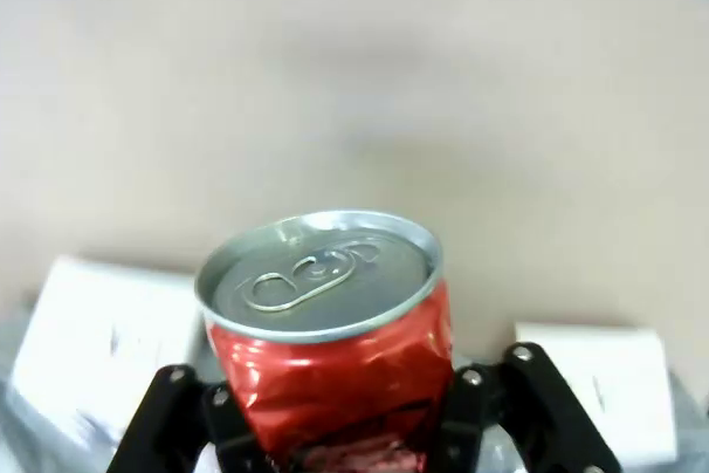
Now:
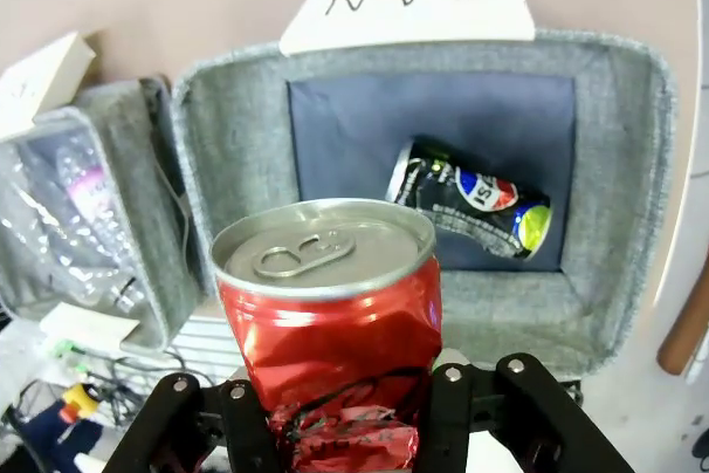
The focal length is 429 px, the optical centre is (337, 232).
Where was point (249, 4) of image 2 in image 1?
hidden
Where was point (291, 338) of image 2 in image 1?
moved
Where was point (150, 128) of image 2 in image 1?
hidden
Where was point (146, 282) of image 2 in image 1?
out of view
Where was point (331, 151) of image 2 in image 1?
hidden
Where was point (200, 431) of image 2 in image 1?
on the gripper
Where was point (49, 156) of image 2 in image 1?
hidden
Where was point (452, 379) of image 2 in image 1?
on the gripper
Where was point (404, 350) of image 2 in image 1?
on the gripper
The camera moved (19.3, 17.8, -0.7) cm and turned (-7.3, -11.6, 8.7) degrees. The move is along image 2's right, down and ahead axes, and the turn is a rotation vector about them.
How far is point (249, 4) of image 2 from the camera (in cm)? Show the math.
Same point in image 1: hidden, so can't triangulate
Depth ≈ 29.1 cm
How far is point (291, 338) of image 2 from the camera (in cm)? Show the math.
Same point in image 1: it moved, so can't triangulate
Depth ≈ 9.8 cm
